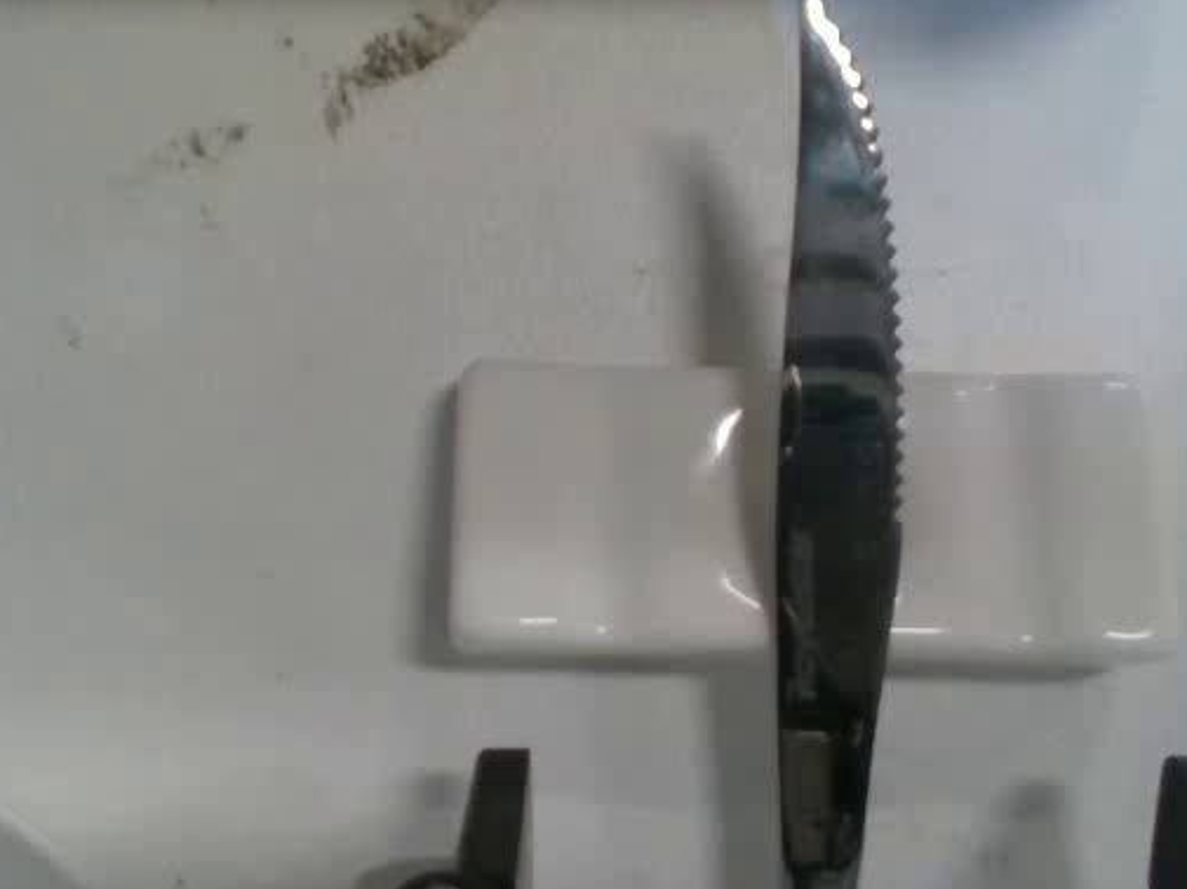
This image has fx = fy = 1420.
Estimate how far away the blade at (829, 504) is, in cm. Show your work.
True span ~ 1.5 cm
Endpoints: (779, 504), (896, 504)
Span in the image = 896 - 779 = 117 px
Distance = focal length * true span / span in the image = 1420 * 1.5 / 117 = 18.2 cm
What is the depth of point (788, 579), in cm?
19.0
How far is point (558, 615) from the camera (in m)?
0.194
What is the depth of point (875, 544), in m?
0.189
